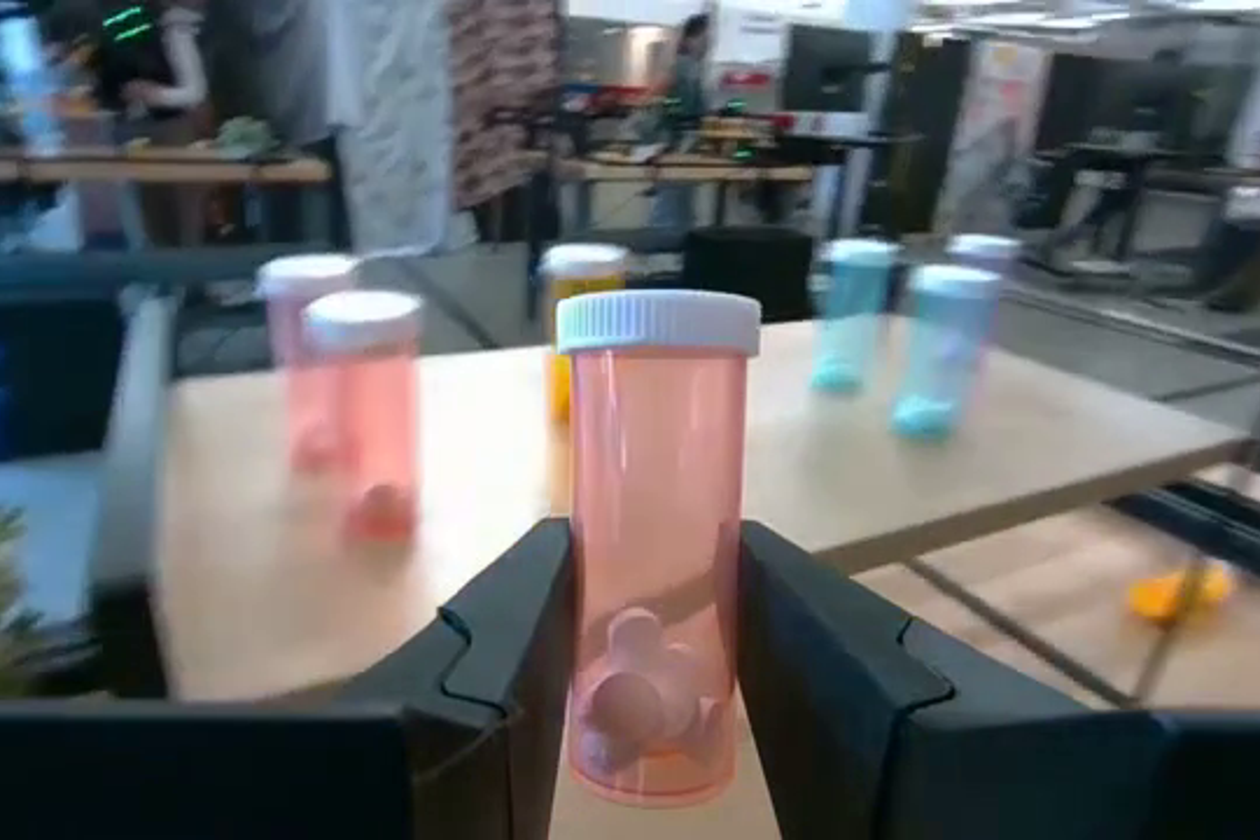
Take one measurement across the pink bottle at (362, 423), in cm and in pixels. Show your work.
Actual size ≈ 6.5 cm
Edge pixels: (362, 292), (362, 537)
Size in pixels = 537 - 292 = 245 px
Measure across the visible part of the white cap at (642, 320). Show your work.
Actual size ≈ 2.4 cm
Edge pixels: (556, 319), (759, 322)
Size in pixels = sqrt((759 - 556)^2 + (322 - 319)^2) = 203 px
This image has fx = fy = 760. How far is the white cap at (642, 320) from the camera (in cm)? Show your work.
Depth = focal length * actual size / size in pixels = 760 * 2.4 / 203 = 9.0 cm
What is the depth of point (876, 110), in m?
3.591
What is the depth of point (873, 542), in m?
0.221
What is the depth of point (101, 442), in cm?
234.9
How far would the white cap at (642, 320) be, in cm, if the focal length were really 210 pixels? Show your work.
Depth = focal length * actual size / size in pixels = 210 * 2.4 / 203 = 2.5 cm
